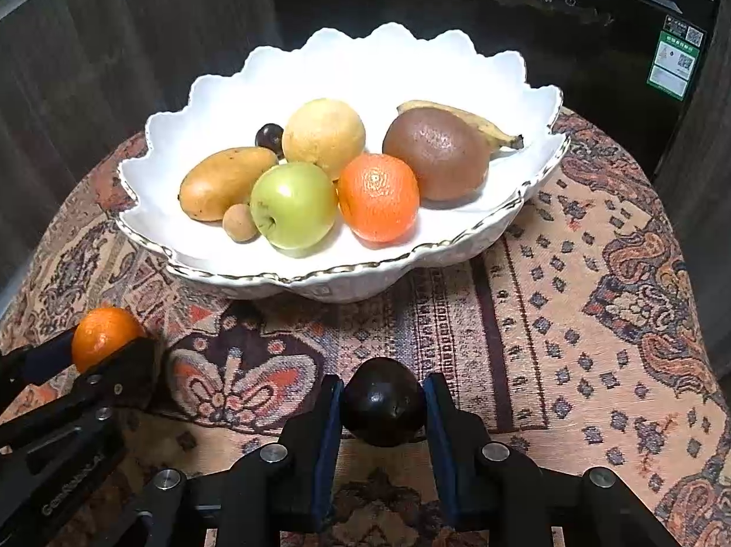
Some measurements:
(1) First claim: the glossy dark plum located at (381, 402) is not nearer the camera than the kiwi located at (446, 152). Second claim: the kiwi located at (446, 152) is not nearer the camera than the glossy dark plum located at (381, 402). Which is accurate, the first claim or the second claim?
Solution: the second claim
(2) Adding atmospheric haze in post, where far objects fade toward gray, which of the glossy dark plum located at (381, 402) or the kiwi located at (446, 152) would fade more toward gray?
Solution: the kiwi
(3) If the photo were rotated 180 degrees, which side would the patterned cloth located at (567, 334) end up on, right or left?
Solution: left
